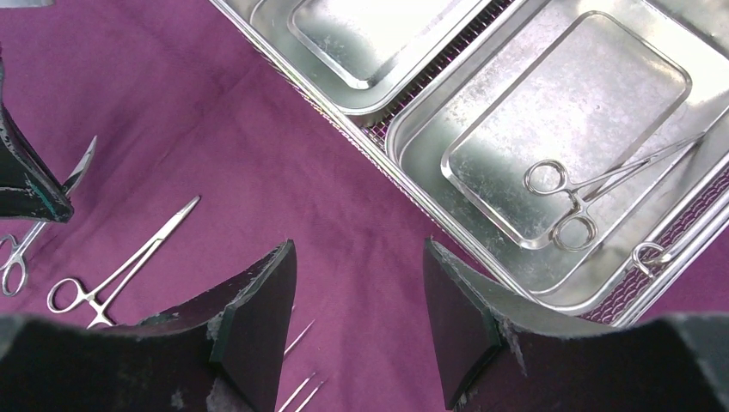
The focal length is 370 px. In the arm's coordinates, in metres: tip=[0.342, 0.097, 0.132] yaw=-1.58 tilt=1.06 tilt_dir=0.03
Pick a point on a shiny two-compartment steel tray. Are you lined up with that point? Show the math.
Shiny two-compartment steel tray: pixel (588, 85)
Spot straight below the gripper: (371, 259)
Error right in the picture ≈ 0.158 m
Error up in the picture ≈ 0.124 m
Picture right, in the arm's axes = (cos(yaw), sin(yaw)) = (cos(-1.58), sin(-1.58)) = (-0.009, -1.000)
Picture up, in the arm's axes = (-sin(yaw), cos(yaw)) = (1.000, -0.009)
Move = error right × picture right + error up × picture up = 0.158 × (-0.009, -1.000) + 0.124 × (1.000, -0.009) = (0.123, -0.159) m
Goal = tip + move = (0.342, 0.097) + (0.123, -0.159) = (0.465, -0.062) m
Length of the move = √(0.123² + (-0.159)²) = 0.201 m
Lined up (within 0.02 m)? 0.201 ≥ 0.02, so no
